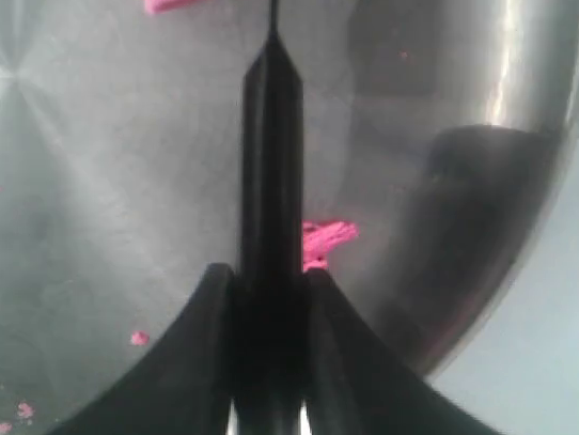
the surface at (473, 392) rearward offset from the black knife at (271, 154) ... 53 mm
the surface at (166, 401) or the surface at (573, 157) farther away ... the surface at (573, 157)
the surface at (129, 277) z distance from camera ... 142 mm
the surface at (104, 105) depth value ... 126 mm
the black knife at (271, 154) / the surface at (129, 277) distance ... 60 mm
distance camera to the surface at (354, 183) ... 133 mm
